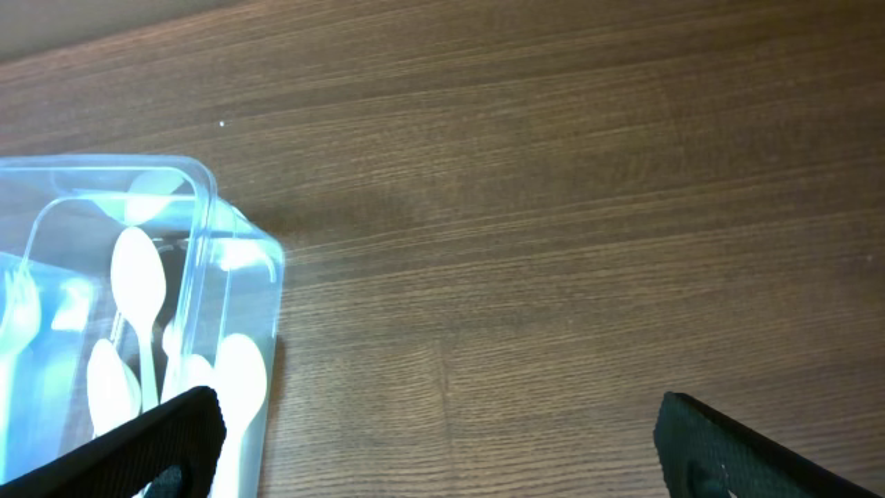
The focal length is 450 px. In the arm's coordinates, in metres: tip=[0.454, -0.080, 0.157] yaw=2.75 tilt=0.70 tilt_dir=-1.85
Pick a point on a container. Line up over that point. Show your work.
Container: at (75, 198)
Going straight down, the gripper lands at: (466, 385)
Gap right in the image ≈ -0.212 m
Gap up in the image ≈ 0.096 m
Image right, in the arm's axes = (cos(yaw), sin(yaw)) = (cos(2.75), sin(2.75)) = (-0.924, 0.382)
Image up, in the arm's axes = (-sin(yaw), cos(yaw)) = (-0.382, -0.924)
Move = gap right × image right + gap up × image up = -0.212 × (-0.924, 0.382) + 0.096 × (-0.382, -0.924) = (0.159, -0.170) m
New position = tip + move = (0.454, -0.080) + (0.159, -0.170) = (0.613, -0.250) m
Distance to move = √(0.159² + (-0.170)²) = 0.233 m
Lined up before moving (within 0.02 m)? 0.233 ≥ 0.02, so no
